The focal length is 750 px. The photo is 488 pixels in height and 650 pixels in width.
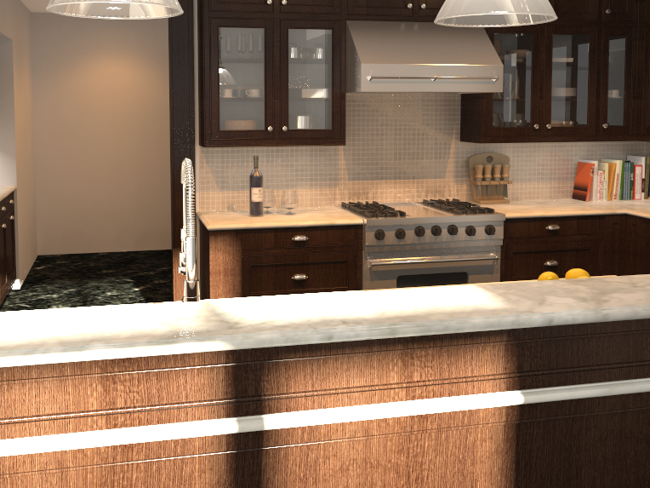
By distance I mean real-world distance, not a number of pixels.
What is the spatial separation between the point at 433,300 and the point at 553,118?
3579 mm

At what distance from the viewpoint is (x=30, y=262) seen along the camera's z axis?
734 centimetres

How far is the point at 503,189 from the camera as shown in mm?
5364

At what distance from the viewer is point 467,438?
72.9 inches

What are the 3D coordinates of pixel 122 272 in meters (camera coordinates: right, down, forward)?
(-1.94, 0.28, 7.21)

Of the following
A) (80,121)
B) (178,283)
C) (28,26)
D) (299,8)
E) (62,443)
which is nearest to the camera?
(62,443)

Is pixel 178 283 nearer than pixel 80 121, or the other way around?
pixel 178 283

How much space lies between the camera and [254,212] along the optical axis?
15.1ft

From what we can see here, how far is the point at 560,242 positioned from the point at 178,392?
379cm

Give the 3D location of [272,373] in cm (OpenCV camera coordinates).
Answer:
(-12, 28, 169)

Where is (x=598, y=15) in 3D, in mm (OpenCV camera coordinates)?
(1869, -1556, 5085)

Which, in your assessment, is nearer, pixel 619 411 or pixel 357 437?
pixel 357 437

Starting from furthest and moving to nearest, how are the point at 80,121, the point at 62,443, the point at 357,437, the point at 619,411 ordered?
the point at 80,121 > the point at 619,411 > the point at 357,437 > the point at 62,443

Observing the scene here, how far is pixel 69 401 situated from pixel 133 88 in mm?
6888

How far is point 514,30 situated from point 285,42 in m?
1.56

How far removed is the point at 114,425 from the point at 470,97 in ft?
13.2

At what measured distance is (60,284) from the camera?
6.75 metres

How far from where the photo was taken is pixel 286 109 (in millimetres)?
4618

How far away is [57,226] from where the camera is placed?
803 centimetres

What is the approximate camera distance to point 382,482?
1810 millimetres

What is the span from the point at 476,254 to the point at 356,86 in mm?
1290

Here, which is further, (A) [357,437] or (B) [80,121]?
(B) [80,121]

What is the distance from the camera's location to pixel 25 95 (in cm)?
708
